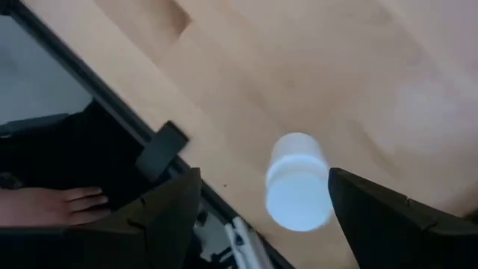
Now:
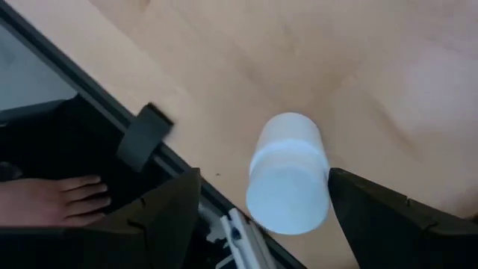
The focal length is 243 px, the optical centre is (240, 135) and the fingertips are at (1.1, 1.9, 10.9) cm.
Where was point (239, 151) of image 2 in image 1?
[249, 166]
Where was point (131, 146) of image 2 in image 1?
[149, 158]
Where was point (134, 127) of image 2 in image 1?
[153, 142]
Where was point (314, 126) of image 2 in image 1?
[316, 143]
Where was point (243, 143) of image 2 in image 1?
[253, 159]
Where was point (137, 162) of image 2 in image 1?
[153, 172]
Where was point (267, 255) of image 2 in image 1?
[267, 260]
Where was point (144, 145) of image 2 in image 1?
[161, 157]
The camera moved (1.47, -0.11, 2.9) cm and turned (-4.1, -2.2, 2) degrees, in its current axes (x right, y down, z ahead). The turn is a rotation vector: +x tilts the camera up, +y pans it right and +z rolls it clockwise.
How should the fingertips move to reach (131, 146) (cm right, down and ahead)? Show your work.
Match in image 1: (149, 158)
Lens distortion: small
Without the rotation = (149, 158) rotated by (4.1, 2.2, -2) degrees = (160, 143)
Parallax in x = 160 - 131 = 29 px
Pixels from centre = 160 - 240 = -80 px
Depth = (focal length * move right - pixels from centre * move ahead) / parallax = (243 * 1.47 - (-80) * 2.9) / 29 = (357.21 - (-232)) / 29 = 589.21 / 29 = 20.3 cm
Right of the camera = (x - centre x) * depth / focal length = (131 - 240) * 20.3 / 243 = -9.1 cm
Down from the camera = (y - centre y) * depth / focal length = (146 - 135) * 20.3 / 243 = 0.9 cm
From the fingertips = (right, down, depth) - fingertips = (-9.1, 0.9, 20.3) - (1.1, 1.9, 10.9) = (-10.2, -1.0, 9.4) cm
Is that point where the fingertips would close? no
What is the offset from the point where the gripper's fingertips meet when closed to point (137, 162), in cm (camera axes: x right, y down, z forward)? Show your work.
Match in image 1: (153, 172)
Lens distortion: small
Without the rotation = (153, 172) rotated by (4.1, 2.2, -2) degrees = (165, 157)
Parallax in x = 165 - 137 = 28 px
Pixels from centre = 165 - 240 = -75 px
Depth = (focal length * move right - pixels from centre * move ahead) / parallax = (243 * 1.47 - (-75) * 2.9) / 28 = (357.21 - (-217.5)) / 28 = 574.71 / 28 = 20.5 cm
Right of the camera = (x - centre x) * depth / focal length = (137 - 240) * 20.5 / 243 = -8.7 cm
Down from the camera = (y - centre y) * depth / focal length = (162 - 135) * 20.5 / 243 = 2.3 cm
From the fingertips = (right, down, depth) - fingertips = (-8.7, 2.3, 20.5) - (1.1, 1.9, 10.9) = (-9.8, 0.4, 9.6) cm
Is that point where the fingertips would close? no
